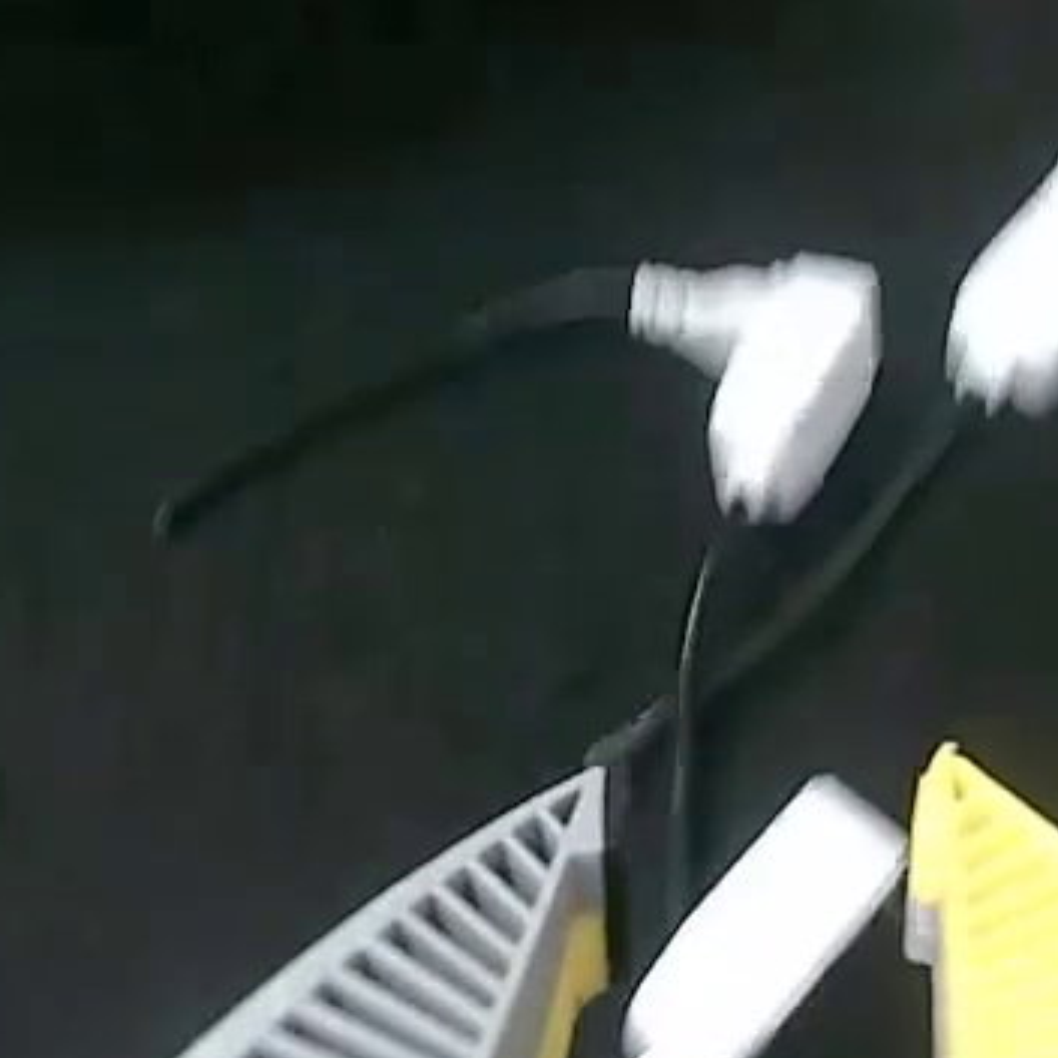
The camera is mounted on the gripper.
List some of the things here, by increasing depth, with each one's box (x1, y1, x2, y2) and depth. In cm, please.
black cable: [664, 535, 727, 932]; 24.4 cm
black cable: [586, 403, 974, 766]; 27.7 cm
white cable connector: [628, 255, 881, 523]; 28.3 cm
black cable: [153, 268, 634, 541]; 32.5 cm

